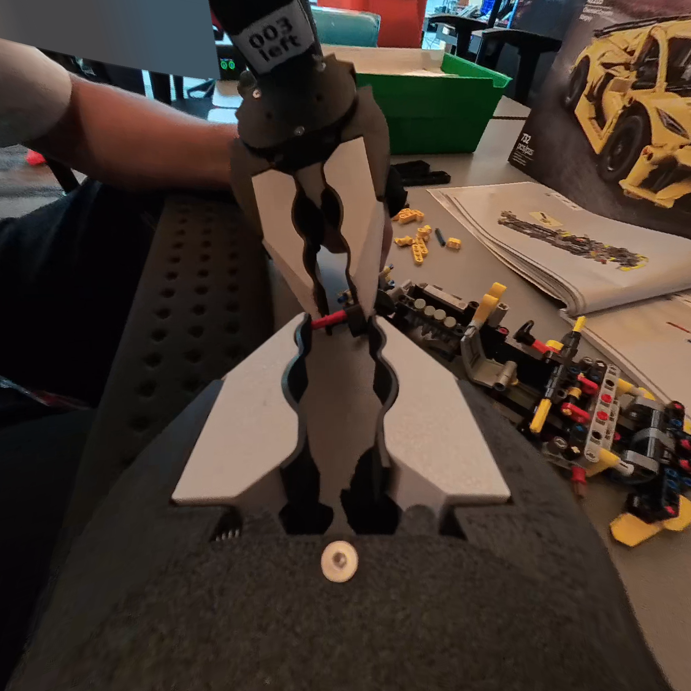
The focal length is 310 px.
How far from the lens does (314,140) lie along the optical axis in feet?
0.58

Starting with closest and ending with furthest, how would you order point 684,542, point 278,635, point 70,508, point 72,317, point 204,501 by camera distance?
point 278,635, point 204,501, point 70,508, point 684,542, point 72,317

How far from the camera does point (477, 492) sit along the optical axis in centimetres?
6.3

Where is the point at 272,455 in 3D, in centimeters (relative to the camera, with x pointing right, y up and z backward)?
(-1.7, -2.6, -7.1)

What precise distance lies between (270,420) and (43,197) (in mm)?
2265

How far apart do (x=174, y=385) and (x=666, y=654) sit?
0.903 feet

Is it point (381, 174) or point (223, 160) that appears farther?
point (223, 160)

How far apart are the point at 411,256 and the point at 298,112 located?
0.18 meters

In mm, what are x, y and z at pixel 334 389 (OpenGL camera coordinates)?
(-7, -30, -213)

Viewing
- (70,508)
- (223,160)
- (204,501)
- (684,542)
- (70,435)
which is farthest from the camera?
(223,160)

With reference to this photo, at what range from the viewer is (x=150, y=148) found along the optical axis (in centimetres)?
31.2

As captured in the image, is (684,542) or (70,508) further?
(684,542)

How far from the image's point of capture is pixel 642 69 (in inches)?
13.78

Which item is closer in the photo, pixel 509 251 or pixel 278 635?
pixel 278 635

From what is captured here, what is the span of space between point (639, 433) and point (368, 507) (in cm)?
17.2

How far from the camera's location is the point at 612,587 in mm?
49

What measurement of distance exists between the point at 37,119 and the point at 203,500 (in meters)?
0.40

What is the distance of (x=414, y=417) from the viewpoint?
8.1cm

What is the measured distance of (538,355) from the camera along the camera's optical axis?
197 mm

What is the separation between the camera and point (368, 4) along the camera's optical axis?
1026mm

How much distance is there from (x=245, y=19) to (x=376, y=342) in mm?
171

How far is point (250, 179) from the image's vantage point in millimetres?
179

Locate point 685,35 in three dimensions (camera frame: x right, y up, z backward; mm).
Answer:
(346, 315, -317)
